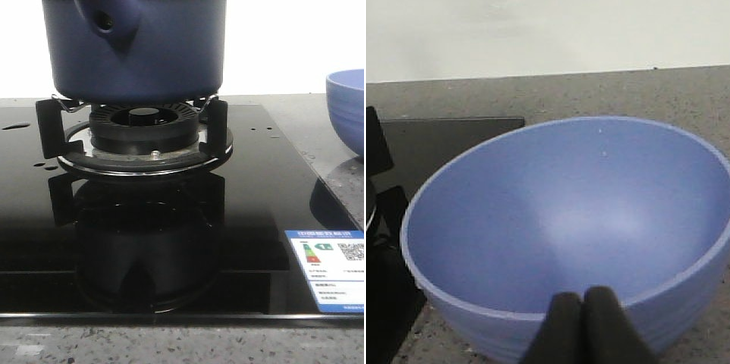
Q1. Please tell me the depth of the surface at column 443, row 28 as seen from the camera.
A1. approx. 56.8 cm

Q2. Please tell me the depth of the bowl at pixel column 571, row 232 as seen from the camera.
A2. approx. 31.8 cm

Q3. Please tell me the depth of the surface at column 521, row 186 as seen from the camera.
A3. approx. 31.1 cm

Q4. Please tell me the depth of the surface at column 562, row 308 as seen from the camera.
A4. approx. 10.3 cm

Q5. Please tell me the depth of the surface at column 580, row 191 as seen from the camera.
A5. approx. 32.0 cm

